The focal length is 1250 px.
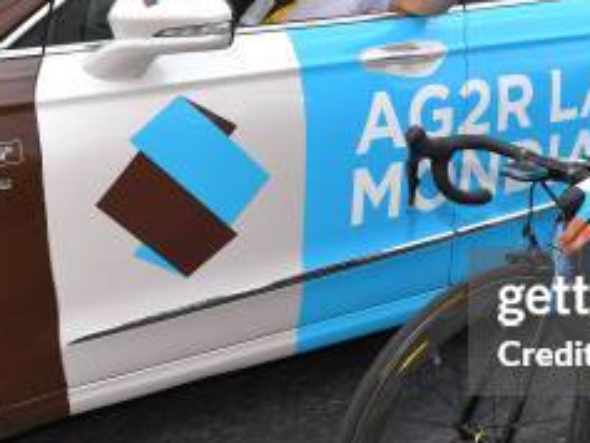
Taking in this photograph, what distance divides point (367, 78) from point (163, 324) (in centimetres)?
85

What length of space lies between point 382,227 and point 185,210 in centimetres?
66

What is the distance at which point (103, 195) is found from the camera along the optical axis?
2.93 metres

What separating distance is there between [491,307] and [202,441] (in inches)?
48.5

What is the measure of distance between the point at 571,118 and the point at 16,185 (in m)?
1.75

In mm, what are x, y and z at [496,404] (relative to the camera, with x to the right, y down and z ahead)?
(437, 395, 2730)

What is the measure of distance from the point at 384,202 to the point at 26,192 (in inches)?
41.6

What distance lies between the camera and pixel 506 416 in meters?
2.75

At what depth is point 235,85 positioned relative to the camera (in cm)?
313

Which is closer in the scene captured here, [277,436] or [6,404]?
[6,404]

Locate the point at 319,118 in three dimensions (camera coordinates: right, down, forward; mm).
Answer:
(65, -269, 3255)

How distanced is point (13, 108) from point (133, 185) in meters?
0.33

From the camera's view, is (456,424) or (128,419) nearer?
(456,424)

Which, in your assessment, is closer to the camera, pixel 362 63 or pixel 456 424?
pixel 456 424

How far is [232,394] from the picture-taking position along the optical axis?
3.82 m

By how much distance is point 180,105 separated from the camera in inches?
119

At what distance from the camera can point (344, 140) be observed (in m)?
3.31

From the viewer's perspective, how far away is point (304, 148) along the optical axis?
3243 millimetres

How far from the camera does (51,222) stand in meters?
2.88

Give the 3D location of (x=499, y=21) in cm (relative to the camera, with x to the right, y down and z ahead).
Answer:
(60, -59, 363)

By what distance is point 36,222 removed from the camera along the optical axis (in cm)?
285
